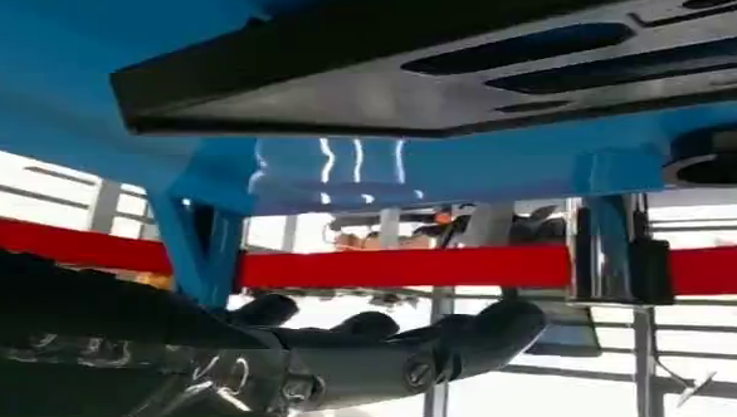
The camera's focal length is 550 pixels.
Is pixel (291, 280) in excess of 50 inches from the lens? no
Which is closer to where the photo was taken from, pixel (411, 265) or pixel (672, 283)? Pixel (672, 283) is in front.
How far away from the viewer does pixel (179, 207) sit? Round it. Somewhere near 18 inches.
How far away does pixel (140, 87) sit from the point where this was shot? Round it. Its depth is about 5 inches.
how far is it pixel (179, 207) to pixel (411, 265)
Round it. That's roughly 8 inches.
